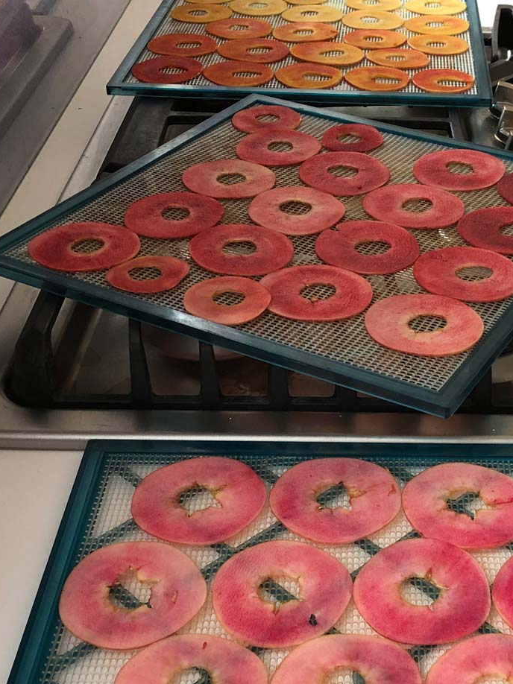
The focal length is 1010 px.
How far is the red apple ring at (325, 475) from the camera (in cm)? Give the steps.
Opposite edges: (269, 500), (401, 500)
Physical span ≈ 7.9 cm
Span in pixels = 401 − 269 = 132 px
Depth = focal length × physical span ÷ span in pixels = 1010 × 7.9 ÷ 132 = 60.4 cm
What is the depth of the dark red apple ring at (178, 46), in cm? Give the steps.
Opposite edges: (147, 44), (217, 47)
Physical span ≈ 8.0 cm
Span in pixels = √((217 − 147)² + (47 − 44)²) = 70 px
Depth = focal length × physical span ÷ span in pixels = 1010 × 8.0 ÷ 70 = 115.4 cm
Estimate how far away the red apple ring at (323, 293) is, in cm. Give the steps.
Opposite edges: (261, 286), (371, 286)
Physical span ≈ 7.8 cm
Span in pixels = 371 − 261 = 110 px
Depth = focal length × physical span ÷ span in pixels = 1010 × 7.8 ÷ 110 = 71.6 cm
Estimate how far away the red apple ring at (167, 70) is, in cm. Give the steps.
Opposite edges: (131, 70), (202, 70)
Physical span ≈ 7.8 cm
Span in pixels = 202 − 131 = 71 px
Depth = focal length × physical span ÷ span in pixels = 1010 × 7.8 ÷ 71 = 111.0 cm
